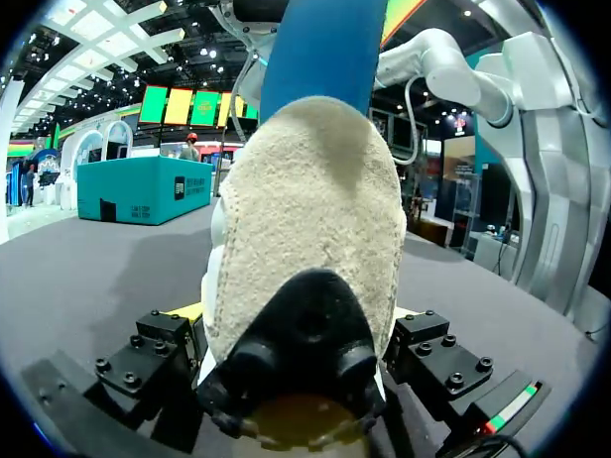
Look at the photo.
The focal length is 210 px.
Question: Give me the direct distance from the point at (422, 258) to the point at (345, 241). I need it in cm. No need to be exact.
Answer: 32cm

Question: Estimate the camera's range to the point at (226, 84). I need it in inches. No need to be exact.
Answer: 199in

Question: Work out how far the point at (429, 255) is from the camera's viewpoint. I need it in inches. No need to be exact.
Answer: 14in

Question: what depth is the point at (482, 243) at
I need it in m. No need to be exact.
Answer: 0.82m

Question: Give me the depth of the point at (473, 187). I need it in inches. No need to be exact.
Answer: 61in

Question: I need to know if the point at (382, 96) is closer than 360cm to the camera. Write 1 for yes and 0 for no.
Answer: 0

